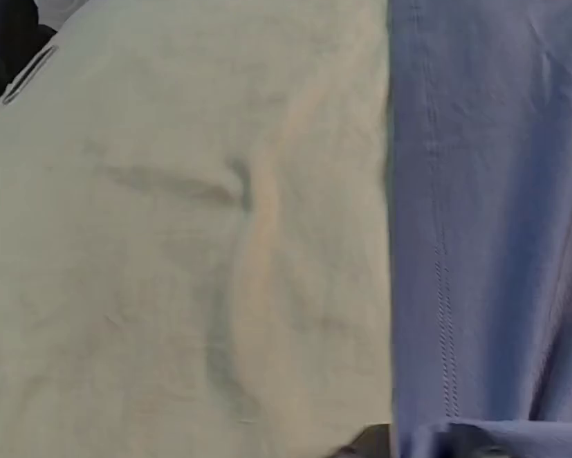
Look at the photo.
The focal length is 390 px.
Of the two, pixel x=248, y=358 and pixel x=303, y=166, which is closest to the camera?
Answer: Pixel x=248, y=358.
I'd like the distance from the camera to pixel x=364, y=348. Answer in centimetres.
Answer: 14.2 centimetres.
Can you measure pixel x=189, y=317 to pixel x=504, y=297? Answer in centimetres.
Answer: 13.6 centimetres.
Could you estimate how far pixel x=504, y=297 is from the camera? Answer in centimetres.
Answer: 12.5 centimetres.
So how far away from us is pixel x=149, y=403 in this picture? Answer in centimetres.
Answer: 16.8 centimetres.
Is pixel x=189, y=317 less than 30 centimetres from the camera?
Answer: Yes.
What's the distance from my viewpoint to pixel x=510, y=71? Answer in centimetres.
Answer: 18.2 centimetres.
